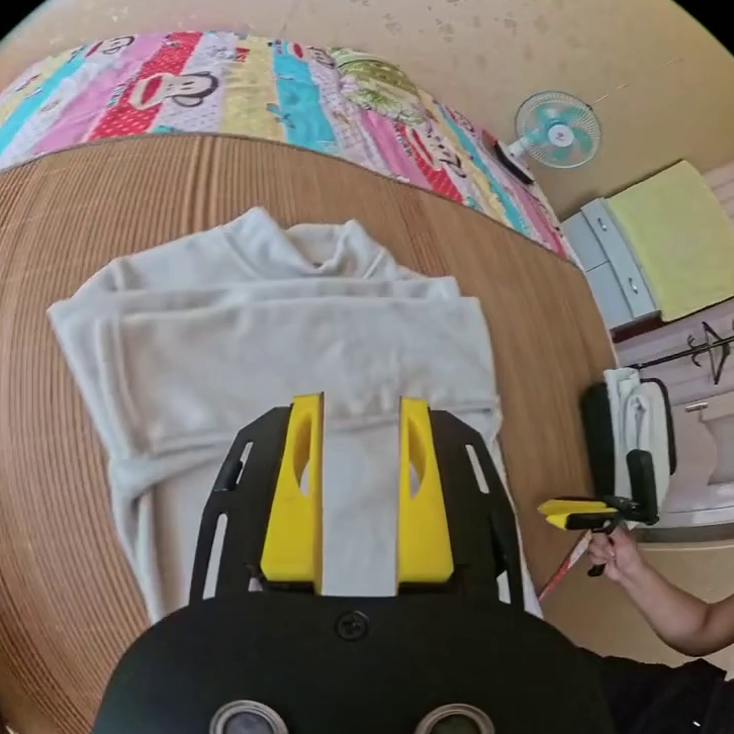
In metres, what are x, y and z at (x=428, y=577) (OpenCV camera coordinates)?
(0.015, 0.050, 0.055)

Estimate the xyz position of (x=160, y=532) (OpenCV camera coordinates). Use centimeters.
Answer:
(-16.1, 12.2, 16.0)

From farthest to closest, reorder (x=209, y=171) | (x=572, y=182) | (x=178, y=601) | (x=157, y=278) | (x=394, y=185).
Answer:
(x=572, y=182) > (x=394, y=185) > (x=209, y=171) > (x=157, y=278) > (x=178, y=601)

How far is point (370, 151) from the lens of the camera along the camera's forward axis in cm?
51.4

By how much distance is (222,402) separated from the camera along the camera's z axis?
21.0 cm

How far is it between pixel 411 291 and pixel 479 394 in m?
0.163

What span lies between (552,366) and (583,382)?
0.200 m

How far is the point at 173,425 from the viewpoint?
0.603 ft

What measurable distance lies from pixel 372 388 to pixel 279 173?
1.115 ft

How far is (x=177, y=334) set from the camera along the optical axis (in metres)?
0.203

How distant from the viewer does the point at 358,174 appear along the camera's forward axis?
449 mm

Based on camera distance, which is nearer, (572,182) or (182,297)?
(182,297)

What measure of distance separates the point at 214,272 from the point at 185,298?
4.4 centimetres

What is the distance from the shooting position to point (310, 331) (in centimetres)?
27.0

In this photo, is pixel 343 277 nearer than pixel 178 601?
No

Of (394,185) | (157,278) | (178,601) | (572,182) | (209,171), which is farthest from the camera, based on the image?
(572,182)

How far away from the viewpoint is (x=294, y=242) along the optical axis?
0.309m

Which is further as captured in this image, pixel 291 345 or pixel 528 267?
pixel 528 267

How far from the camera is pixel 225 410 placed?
20.9 centimetres

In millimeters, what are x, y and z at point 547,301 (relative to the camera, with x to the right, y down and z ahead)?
(478, -185, 669)

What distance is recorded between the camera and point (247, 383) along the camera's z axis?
22.6 centimetres

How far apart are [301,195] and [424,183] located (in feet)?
1.081

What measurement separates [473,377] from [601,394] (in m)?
0.501
